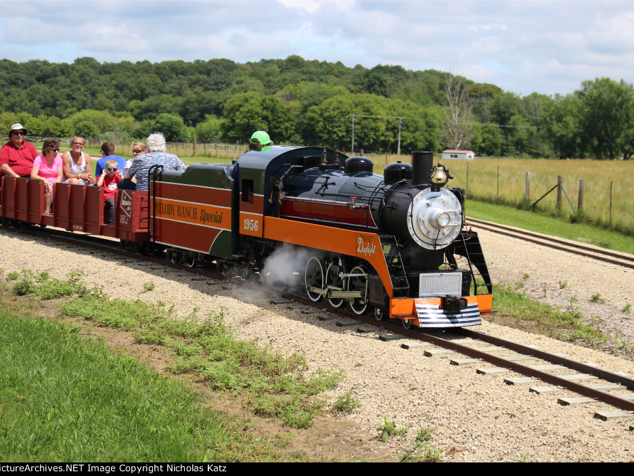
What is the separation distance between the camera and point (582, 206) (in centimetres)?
2337

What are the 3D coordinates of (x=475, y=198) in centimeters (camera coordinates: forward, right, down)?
(2899, 732, -185)

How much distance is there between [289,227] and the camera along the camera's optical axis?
10383mm

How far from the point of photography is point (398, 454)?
5.25 m

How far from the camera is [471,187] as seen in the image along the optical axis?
30207 mm

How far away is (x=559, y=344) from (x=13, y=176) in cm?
1438

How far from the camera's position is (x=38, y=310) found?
9.74m

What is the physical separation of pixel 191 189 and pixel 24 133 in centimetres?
650

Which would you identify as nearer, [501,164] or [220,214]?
[220,214]

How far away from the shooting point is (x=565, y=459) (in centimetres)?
513

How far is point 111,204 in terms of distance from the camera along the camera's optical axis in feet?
48.1

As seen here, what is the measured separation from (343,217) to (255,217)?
6.96 feet

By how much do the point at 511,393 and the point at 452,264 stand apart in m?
3.32

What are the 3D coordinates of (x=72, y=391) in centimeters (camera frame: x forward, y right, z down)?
(591, -228, 143)

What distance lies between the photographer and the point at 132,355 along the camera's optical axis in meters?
7.57

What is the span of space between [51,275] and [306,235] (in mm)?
5456

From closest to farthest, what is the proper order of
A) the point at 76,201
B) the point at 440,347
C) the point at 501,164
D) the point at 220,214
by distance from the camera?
the point at 440,347
the point at 220,214
the point at 76,201
the point at 501,164

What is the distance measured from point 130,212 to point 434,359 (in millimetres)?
8416

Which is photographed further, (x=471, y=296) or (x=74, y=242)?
(x=74, y=242)

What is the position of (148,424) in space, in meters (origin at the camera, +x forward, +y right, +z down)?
(5.34, -1.42, 1.58)

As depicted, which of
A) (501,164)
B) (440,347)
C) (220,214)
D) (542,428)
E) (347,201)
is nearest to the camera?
(542,428)

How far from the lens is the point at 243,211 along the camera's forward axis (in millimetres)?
11458
